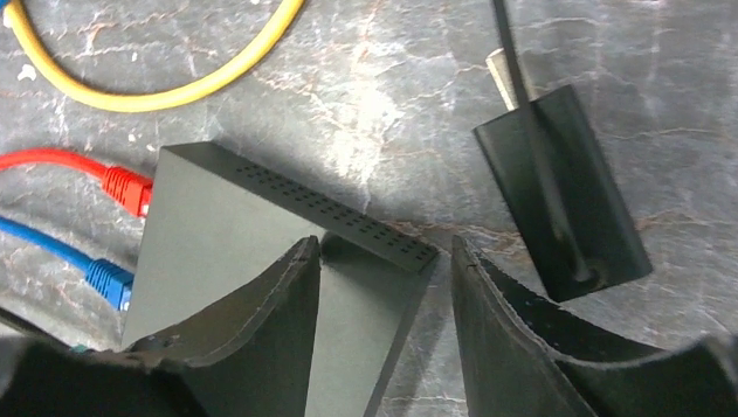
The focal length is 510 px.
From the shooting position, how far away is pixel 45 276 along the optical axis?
0.25 meters

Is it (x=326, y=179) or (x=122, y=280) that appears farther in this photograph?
(x=122, y=280)

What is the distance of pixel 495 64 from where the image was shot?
135 mm

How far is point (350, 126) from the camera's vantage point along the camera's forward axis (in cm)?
17.2

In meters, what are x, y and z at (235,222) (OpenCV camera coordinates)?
(-0.043, 0.004, 0.167)

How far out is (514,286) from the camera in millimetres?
102

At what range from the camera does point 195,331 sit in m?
0.08

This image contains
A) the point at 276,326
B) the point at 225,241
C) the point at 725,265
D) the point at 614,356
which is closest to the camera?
the point at 614,356

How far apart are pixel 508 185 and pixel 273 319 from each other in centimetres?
6.5

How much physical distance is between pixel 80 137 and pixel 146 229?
7.2 centimetres

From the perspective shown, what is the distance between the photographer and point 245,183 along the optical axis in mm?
167

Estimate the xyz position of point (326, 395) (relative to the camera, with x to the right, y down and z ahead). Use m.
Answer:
(-0.014, 0.061, 0.167)

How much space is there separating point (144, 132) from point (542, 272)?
0.545ft

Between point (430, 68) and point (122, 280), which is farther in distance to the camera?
point (122, 280)

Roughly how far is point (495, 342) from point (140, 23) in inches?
7.28

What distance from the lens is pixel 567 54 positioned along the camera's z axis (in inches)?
5.55

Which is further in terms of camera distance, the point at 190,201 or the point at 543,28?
the point at 190,201

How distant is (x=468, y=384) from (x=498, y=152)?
55 millimetres

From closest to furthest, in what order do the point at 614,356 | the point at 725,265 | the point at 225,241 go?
the point at 614,356 < the point at 725,265 < the point at 225,241

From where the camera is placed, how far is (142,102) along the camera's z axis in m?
0.20

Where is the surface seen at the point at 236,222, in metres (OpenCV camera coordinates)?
(-0.043, 0.004, 0.167)

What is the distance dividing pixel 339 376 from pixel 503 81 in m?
0.10

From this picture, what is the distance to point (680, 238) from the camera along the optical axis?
13.9 centimetres
